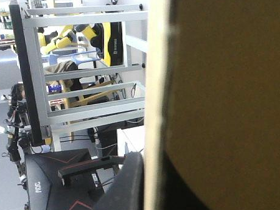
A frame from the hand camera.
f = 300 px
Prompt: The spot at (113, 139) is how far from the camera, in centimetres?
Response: Approx. 192.7 cm

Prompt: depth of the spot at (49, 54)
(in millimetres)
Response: Approx. 3033 mm

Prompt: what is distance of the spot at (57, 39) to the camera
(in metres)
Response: Approx. 2.919 m

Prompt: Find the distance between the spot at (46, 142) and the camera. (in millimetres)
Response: Approx. 1612 mm

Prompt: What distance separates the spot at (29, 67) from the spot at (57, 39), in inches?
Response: Approx. 61.4 in

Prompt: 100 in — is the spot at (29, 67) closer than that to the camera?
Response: Yep

